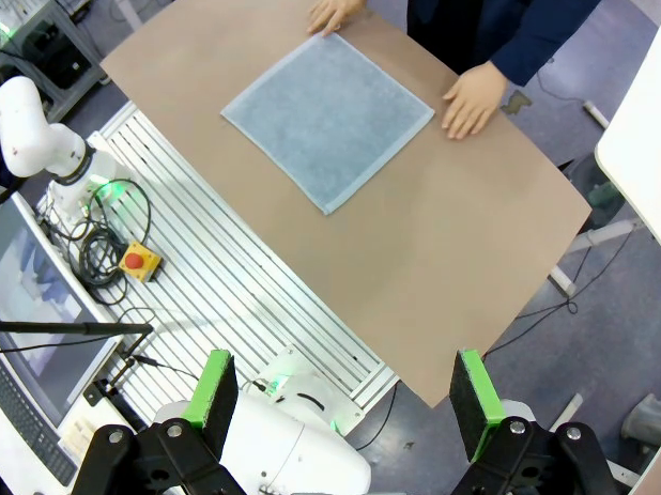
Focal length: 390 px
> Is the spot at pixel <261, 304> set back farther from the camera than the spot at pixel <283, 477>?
Yep.
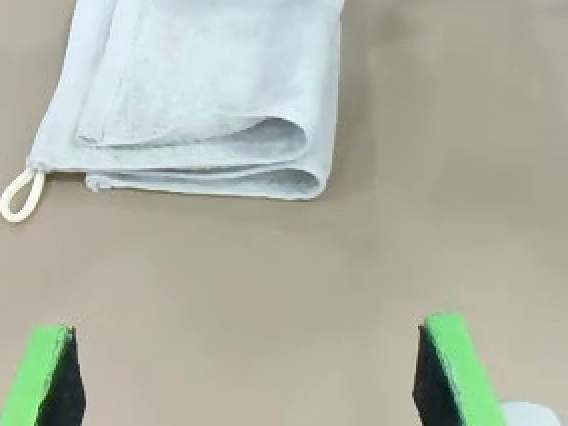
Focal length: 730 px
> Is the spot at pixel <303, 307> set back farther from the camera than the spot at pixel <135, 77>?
Nope.
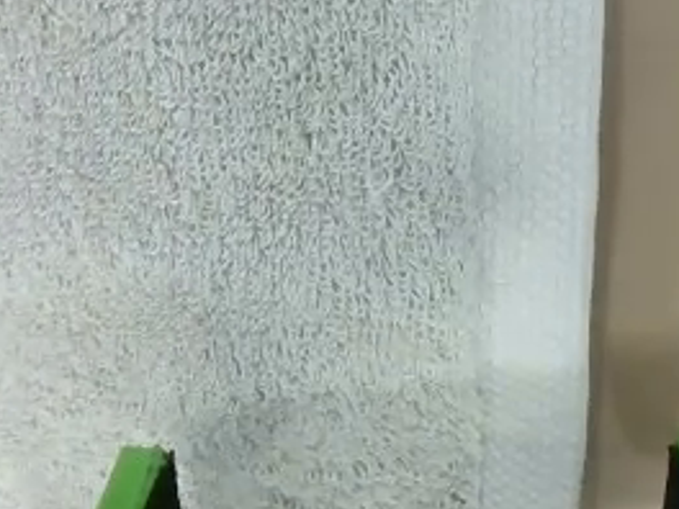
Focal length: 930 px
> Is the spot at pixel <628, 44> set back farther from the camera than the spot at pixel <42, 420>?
Nope.
